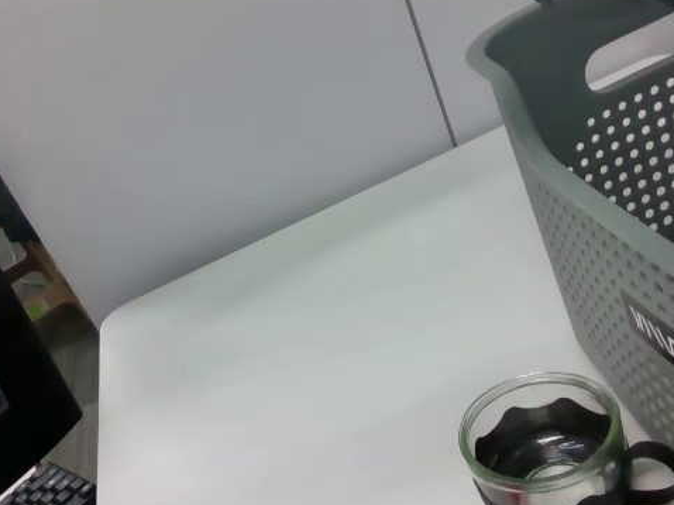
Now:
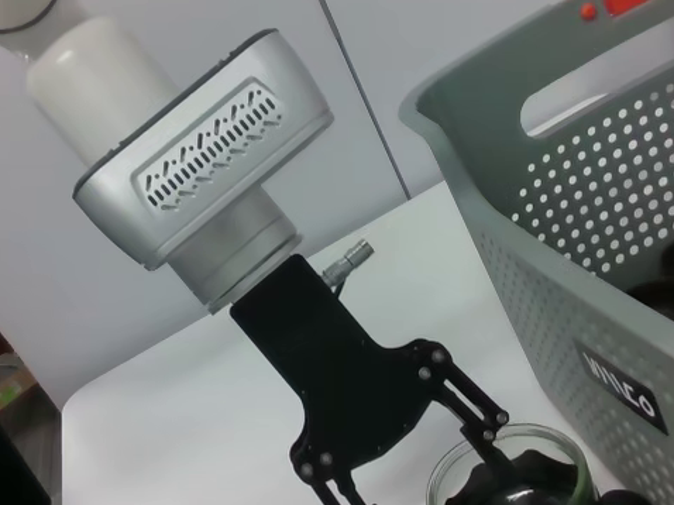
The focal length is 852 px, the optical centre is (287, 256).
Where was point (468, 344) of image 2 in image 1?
[509, 294]
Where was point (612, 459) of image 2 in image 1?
[645, 412]
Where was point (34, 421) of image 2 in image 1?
[57, 341]
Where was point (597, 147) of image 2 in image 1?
[657, 106]
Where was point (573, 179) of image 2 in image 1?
[630, 137]
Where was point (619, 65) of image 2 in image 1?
out of view
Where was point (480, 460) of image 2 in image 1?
[513, 403]
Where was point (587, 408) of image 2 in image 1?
[625, 361]
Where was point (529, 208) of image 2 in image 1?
[584, 162]
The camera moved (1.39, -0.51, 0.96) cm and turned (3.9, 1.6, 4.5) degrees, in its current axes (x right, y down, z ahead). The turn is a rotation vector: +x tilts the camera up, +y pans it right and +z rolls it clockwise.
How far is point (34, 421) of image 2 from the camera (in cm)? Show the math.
Same point in image 1: (57, 341)
Lens distortion: small
Without the rotation = (57, 341) rotated by (-3.9, -1.6, -4.5) degrees = (39, 420)
Disparity in x = 39 − 34 = 5 px, too small to triangulate
Depth by eye ≈ 234.3 cm
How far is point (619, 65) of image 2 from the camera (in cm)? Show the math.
Same point in image 1: out of view, so can't triangulate
Depth by eye ≈ 81.8 cm
